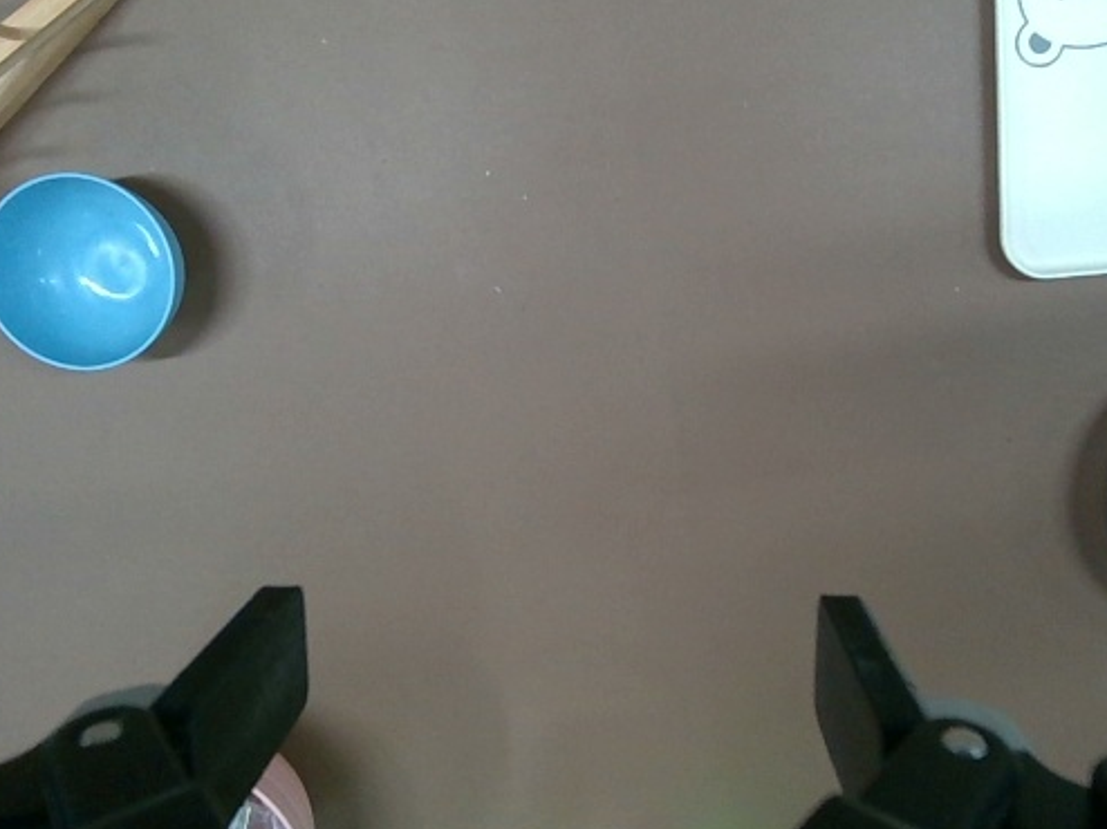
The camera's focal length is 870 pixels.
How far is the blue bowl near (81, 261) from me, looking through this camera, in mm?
Roughly 620 millimeters.
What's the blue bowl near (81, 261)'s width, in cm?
13.4 centimeters, roughly.
